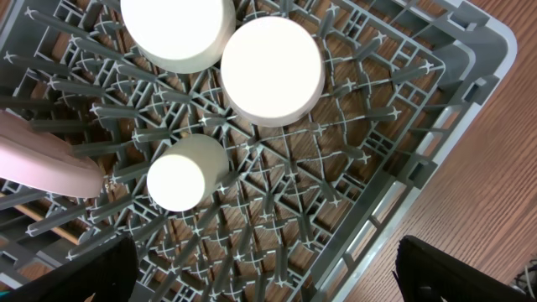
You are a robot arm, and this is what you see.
1. Is the closest approach of the TCP's axis to the white cup at column 187, row 171 within 4.6 cm?
no
2. Report the distance the white cup at column 187, row 171 lies ahead of the fingertips along the gripper's heading. Give it in cm.
~15.3 cm
